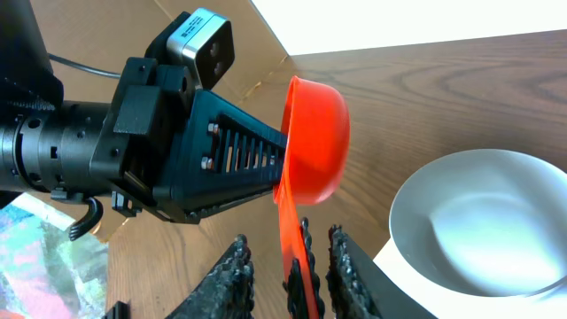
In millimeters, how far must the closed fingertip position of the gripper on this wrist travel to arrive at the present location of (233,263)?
19

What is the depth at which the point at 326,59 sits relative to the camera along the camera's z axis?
75.7 cm

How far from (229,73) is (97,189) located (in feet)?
2.660

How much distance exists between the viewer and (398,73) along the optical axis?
0.522 m

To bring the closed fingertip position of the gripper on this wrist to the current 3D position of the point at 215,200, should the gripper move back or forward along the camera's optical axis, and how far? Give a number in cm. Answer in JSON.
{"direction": "forward", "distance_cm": 6.2}

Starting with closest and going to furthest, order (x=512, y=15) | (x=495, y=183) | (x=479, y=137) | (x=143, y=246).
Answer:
(x=495, y=183) < (x=479, y=137) < (x=512, y=15) < (x=143, y=246)

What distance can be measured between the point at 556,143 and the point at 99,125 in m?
0.391

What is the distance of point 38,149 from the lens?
144 millimetres

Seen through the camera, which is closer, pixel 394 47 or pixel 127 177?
pixel 127 177

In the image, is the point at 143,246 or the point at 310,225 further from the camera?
the point at 143,246

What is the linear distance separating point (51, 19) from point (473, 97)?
89.5 cm

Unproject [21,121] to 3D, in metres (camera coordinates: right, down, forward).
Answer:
(-0.133, -0.019, 0.147)

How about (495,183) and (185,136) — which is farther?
(495,183)

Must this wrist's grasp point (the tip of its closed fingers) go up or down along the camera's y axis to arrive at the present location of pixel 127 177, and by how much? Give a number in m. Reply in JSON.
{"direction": "up", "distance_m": 0.026}

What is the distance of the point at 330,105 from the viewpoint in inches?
5.12

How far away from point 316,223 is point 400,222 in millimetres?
170

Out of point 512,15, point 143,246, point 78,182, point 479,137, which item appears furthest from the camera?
point 143,246

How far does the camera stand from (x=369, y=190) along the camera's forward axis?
1.249ft

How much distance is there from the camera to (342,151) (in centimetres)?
12.8

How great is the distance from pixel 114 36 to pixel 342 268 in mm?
872

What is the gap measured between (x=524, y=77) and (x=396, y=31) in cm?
26.9

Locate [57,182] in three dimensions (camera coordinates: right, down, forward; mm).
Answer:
(-119, 13, 151)

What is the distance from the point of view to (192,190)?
14.0 cm

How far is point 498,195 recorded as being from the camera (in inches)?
9.37

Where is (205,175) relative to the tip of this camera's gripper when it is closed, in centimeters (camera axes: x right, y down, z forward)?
(-3.8, -2.6, 5.1)

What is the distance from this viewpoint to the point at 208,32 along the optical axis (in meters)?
0.179

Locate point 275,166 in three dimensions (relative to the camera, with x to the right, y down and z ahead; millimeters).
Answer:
(-3, 5, 165)
